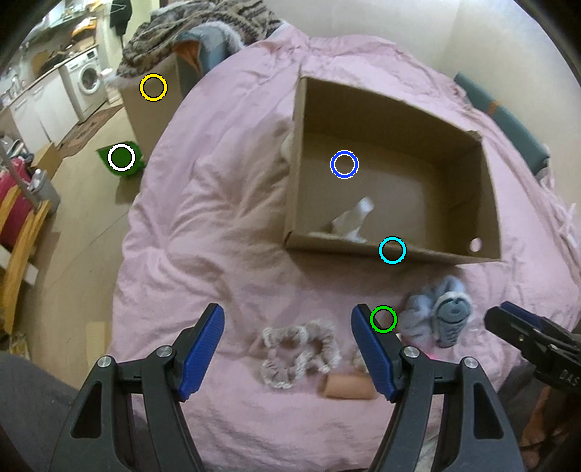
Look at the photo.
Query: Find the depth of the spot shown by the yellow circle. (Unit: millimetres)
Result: Roughly 495 millimetres
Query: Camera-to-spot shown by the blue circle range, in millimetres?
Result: Roughly 292 millimetres
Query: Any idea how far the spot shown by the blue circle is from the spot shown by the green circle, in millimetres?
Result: Roughly 210 millimetres
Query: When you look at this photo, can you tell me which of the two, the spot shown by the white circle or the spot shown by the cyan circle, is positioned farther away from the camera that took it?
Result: The spot shown by the white circle
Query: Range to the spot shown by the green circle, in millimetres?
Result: Roughly 225 millimetres
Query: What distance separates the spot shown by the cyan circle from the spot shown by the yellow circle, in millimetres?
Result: Roughly 809 millimetres
